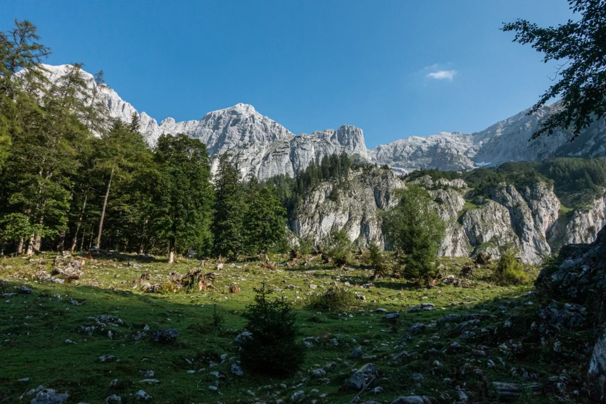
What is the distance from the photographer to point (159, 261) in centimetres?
2934

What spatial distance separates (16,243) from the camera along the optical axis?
31188 millimetres

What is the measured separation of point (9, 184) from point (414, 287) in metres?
34.5

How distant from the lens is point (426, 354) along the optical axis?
8156mm

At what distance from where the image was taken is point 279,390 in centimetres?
747

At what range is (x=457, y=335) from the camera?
9.54m

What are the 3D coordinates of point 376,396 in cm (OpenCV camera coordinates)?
(154, 408, 627)

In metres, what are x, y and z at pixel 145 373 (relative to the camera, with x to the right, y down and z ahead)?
(-3.90, 4.25, 7.39)

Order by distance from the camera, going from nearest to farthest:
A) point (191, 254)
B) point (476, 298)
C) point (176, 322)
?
point (176, 322) < point (476, 298) < point (191, 254)

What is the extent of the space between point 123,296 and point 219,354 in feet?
31.8

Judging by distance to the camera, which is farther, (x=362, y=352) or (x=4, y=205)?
(x=4, y=205)

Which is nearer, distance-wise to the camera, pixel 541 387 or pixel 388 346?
pixel 541 387

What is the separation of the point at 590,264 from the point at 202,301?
689 inches

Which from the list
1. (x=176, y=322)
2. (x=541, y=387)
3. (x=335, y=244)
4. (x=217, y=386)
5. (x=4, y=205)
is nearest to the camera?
(x=541, y=387)

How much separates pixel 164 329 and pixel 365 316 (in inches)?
391

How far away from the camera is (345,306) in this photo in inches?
699

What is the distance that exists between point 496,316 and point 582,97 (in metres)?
7.89

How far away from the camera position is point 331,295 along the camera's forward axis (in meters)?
17.9

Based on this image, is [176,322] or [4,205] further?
[4,205]

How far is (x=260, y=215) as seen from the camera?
39.2 meters

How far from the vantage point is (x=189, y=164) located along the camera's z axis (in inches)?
1321

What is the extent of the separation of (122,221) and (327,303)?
29.7 metres

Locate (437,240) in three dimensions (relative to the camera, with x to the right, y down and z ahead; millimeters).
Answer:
(12267, 3501, 27297)
